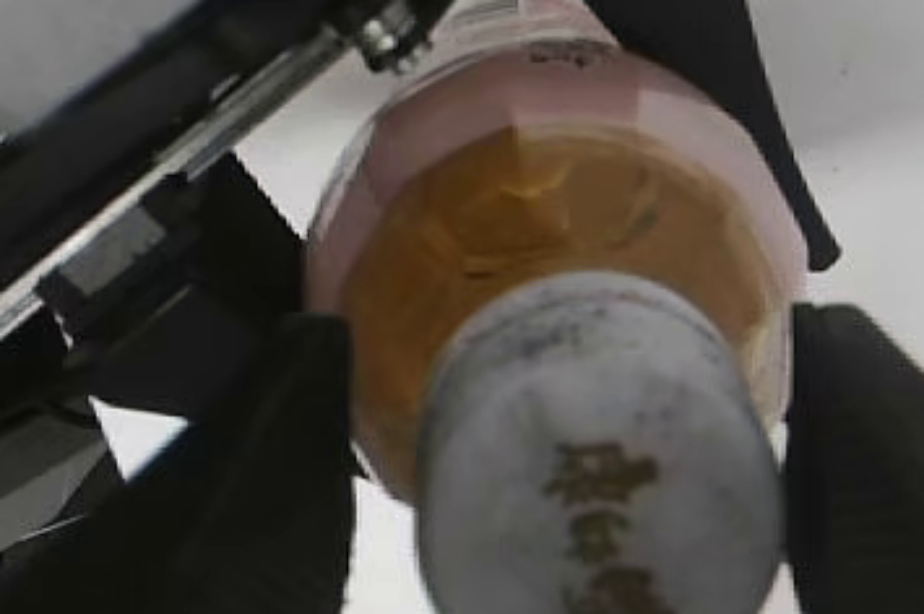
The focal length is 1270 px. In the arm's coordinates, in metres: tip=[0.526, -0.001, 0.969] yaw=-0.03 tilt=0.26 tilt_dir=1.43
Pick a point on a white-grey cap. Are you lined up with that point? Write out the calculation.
White-grey cap: at (592, 513)
Spot straight below the gripper: (577, 406)
Error right in the image ≈ 0.000 m
Error up in the image ≈ 0.002 m
Image right, in the arm's axes = (cos(yaw), sin(yaw)) = (cos(-0.03), sin(-0.03)) = (1.000, -0.030)
Image up, in the arm's axes = (-sin(yaw), cos(yaw)) = (0.030, 1.000)
Move = error right × image right + error up × image up = 0.000 × (1.000, -0.030) + 0.002 × (0.030, 1.000) = (0.000, 0.002) m
Target = tip + move = (0.526, -0.001) + (0.000, 0.002) = (0.526, 0.001) m
Distance to move = √(0.000² + 0.002²) = 0.002 m
Lined up (within 0.02 m)? 0.002 < 0.02, so yes
